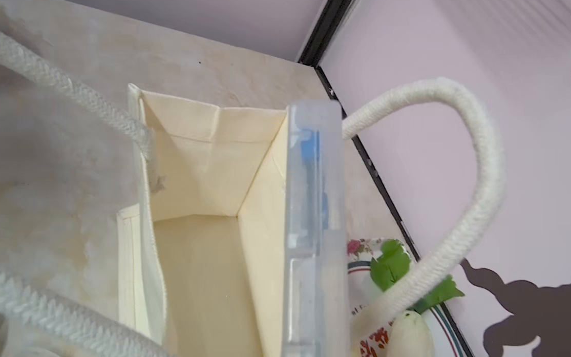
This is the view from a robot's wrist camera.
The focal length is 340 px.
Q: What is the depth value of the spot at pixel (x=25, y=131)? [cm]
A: 35.5
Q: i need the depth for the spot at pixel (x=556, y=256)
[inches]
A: 15.0
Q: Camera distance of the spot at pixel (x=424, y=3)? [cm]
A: 55.0
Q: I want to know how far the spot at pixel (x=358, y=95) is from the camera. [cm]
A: 66.1
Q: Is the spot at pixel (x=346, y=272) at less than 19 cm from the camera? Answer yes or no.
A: Yes.
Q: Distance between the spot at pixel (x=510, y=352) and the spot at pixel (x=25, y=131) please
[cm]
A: 59.9
